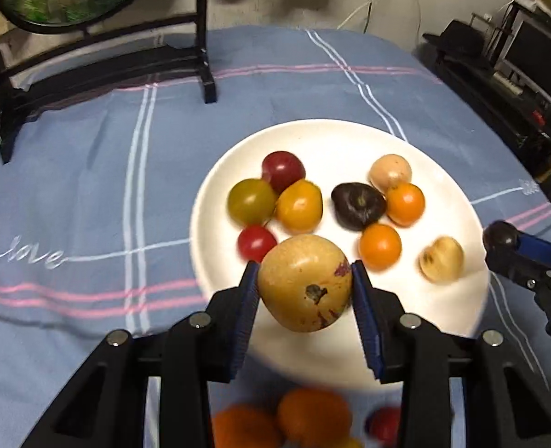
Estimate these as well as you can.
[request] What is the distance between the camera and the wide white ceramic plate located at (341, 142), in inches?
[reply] 11.1 inches.
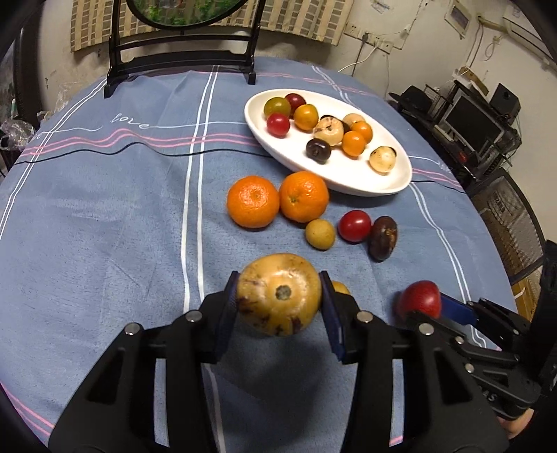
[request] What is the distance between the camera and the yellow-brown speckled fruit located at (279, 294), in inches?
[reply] 3.9 inches.
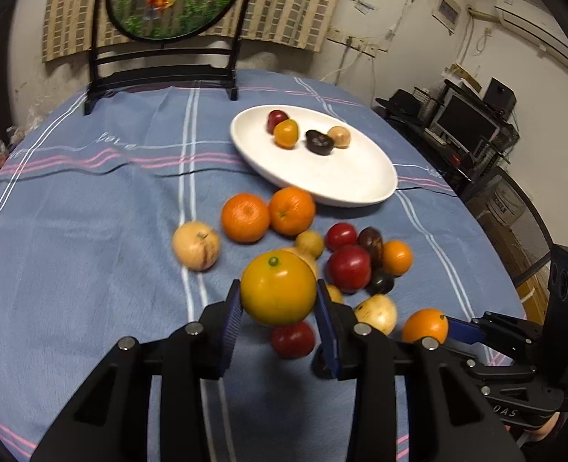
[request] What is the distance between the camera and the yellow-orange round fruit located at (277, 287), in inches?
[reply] 3.8 inches.
